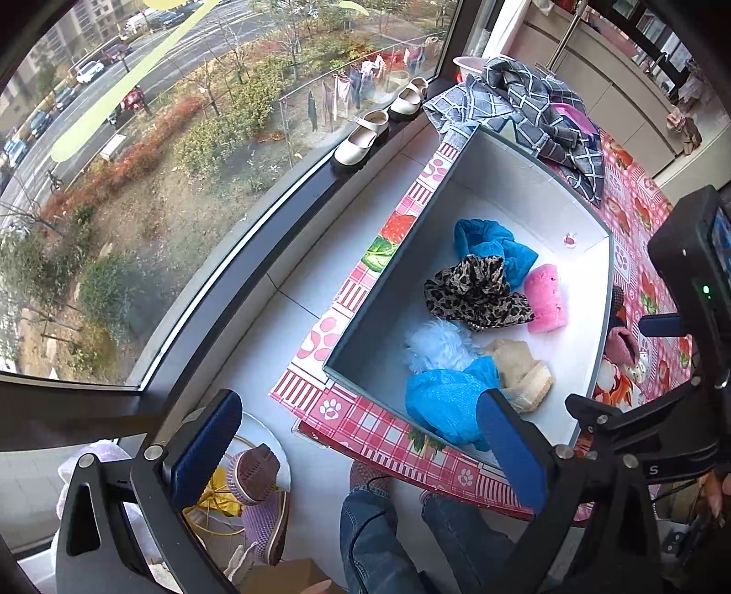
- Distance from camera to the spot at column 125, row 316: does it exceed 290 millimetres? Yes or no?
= Yes
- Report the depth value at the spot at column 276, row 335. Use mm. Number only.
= 798
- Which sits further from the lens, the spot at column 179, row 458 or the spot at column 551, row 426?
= spot at column 551, row 426
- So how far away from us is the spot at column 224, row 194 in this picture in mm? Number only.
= 623
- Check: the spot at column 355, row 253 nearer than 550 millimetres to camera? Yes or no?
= No
